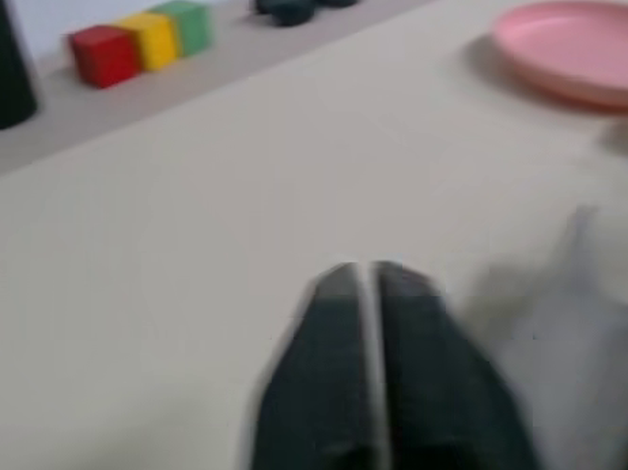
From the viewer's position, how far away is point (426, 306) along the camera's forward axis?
7.7 cm

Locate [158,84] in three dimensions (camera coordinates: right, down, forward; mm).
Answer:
(-133, -129, 459)

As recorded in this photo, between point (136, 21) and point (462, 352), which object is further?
point (136, 21)

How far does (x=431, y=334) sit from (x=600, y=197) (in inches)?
11.12

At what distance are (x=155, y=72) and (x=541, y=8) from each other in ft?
1.190

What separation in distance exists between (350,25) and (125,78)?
0.233 meters

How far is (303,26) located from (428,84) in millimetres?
189

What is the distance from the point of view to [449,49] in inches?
19.20

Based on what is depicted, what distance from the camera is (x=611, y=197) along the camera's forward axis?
30.8 cm

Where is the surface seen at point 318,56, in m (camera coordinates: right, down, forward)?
(0.004, -0.164, 0.490)

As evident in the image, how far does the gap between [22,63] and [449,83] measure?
0.333 metres

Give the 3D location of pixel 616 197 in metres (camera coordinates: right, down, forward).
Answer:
(0.175, -0.022, 0.308)

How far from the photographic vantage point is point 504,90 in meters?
0.419

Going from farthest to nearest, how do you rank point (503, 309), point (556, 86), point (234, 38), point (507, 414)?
point (234, 38), point (556, 86), point (503, 309), point (507, 414)

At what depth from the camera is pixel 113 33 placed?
457 mm

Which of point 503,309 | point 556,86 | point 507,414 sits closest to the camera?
point 507,414

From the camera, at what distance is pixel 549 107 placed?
0.395 m

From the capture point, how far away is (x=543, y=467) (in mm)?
60

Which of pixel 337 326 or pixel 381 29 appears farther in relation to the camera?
pixel 381 29

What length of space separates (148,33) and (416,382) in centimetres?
47.6

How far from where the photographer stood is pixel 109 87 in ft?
1.505

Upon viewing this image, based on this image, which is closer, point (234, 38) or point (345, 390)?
point (345, 390)

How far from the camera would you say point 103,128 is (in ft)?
1.315
